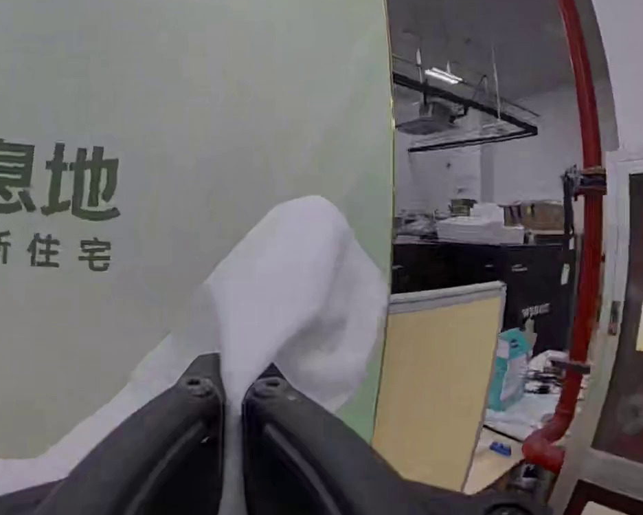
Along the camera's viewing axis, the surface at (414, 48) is 5.986 m out.
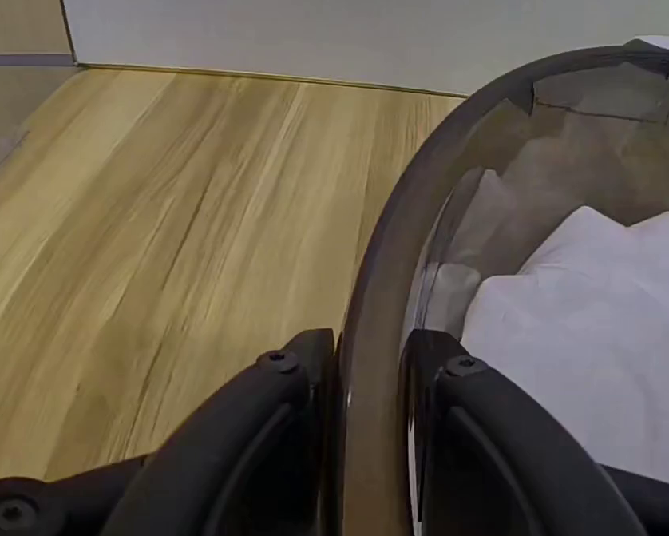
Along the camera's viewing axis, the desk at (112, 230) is 0.307 m out.
